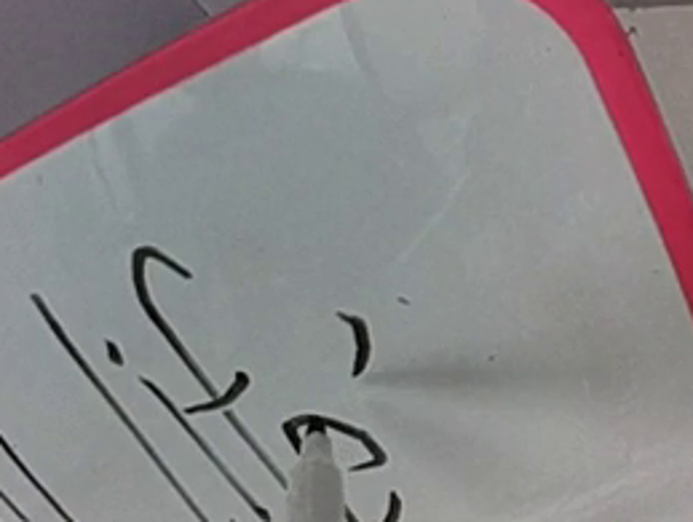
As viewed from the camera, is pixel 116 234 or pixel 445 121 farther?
pixel 116 234

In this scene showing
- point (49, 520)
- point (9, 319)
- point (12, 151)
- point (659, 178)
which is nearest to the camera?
point (659, 178)

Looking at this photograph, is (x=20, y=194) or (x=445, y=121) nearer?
(x=445, y=121)

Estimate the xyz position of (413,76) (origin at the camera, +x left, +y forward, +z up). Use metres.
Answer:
(-0.009, 0.120, 0.024)

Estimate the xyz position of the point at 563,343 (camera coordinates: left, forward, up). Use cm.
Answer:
(-3.3, 13.6, -1.3)

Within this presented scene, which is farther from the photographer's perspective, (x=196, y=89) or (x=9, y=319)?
(x=9, y=319)

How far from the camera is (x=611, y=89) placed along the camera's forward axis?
113mm

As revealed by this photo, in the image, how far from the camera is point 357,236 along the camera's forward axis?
13.7 cm

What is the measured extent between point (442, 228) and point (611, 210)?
0.02 m

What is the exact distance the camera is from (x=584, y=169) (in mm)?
120

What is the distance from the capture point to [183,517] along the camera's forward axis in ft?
0.62

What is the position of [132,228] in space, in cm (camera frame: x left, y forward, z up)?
(3.5, 14.9, 0.5)

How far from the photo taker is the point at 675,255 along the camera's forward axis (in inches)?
4.82

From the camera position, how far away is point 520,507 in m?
0.16

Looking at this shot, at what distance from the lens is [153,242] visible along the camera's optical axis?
0.15m

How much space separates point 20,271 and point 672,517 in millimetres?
125

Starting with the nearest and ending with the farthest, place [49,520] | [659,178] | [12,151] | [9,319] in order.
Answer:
1. [659,178]
2. [12,151]
3. [9,319]
4. [49,520]

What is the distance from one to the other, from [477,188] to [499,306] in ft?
0.07

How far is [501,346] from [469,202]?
0.03 meters

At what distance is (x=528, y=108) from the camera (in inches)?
4.63

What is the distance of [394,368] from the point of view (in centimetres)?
14.8
